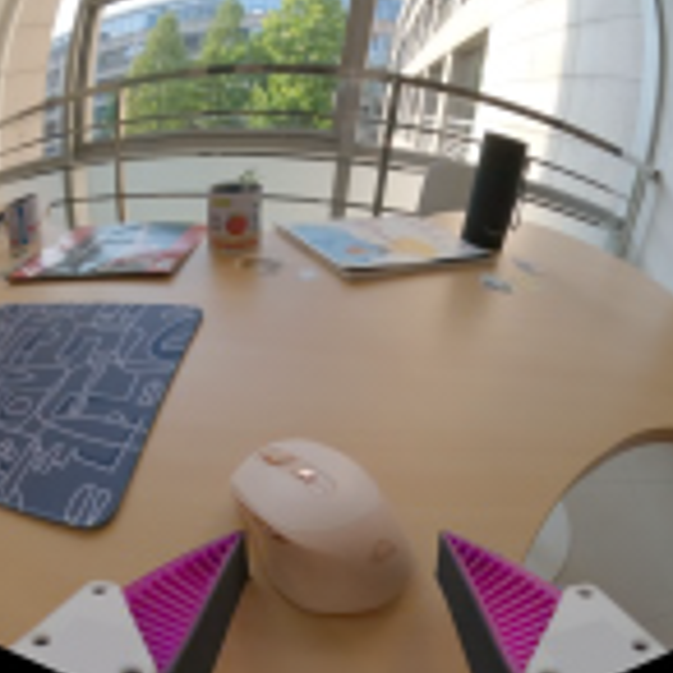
Quick one: depth of pixel (537, 633) in metres? Round it. Leave out the unit.
Answer:
0.07
Along the viewing direction, how far away is pixel (200, 126) in metres? Round it. Leave out the unit.
Answer:
1.71
Check which of pixel (62, 624) and pixel (348, 320) is farther from the camera.
Answer:
pixel (348, 320)
Straight-line distance, pixel (66, 546) to pixel (200, 126) in metres? Round it. Leave out the unit.
Answer:
1.99
